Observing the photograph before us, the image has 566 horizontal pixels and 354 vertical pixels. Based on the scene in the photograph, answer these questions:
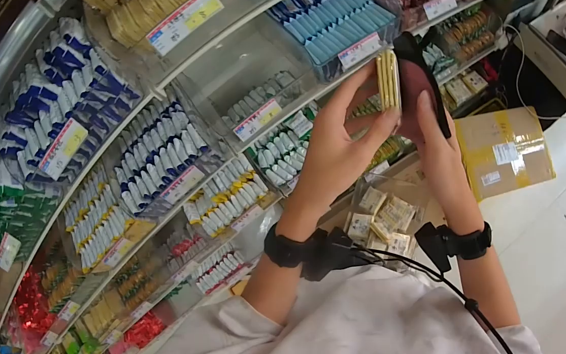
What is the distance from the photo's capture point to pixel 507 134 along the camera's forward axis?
0.930m

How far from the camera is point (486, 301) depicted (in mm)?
326

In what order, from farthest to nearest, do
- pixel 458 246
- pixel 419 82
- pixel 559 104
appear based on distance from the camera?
1. pixel 559 104
2. pixel 458 246
3. pixel 419 82

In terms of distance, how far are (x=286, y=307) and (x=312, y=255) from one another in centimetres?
9.4

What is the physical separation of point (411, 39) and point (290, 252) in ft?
0.863

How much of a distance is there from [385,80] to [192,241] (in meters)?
1.060

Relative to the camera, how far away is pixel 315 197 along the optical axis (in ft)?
1.030

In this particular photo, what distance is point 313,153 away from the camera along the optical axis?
312 mm

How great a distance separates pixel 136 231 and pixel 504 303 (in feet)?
2.470

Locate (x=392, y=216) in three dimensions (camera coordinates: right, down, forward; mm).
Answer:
(375, 132, 1021)

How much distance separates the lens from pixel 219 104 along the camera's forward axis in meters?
0.958

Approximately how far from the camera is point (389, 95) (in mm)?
307

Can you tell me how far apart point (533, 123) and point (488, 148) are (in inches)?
9.82

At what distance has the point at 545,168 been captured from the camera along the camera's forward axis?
0.868 metres

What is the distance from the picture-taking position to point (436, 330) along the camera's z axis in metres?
0.304

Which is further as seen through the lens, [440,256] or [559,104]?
[559,104]

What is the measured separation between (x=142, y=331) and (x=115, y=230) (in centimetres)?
76.8

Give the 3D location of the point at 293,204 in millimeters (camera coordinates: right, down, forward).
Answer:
(11, 29, 327)

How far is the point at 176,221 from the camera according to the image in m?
1.119

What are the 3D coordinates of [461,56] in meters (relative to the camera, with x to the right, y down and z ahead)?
(0.578, -0.436, 0.877)

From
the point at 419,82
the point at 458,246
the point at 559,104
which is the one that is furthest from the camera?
the point at 559,104

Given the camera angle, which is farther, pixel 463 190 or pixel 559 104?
pixel 559 104

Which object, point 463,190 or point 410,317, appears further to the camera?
point 410,317
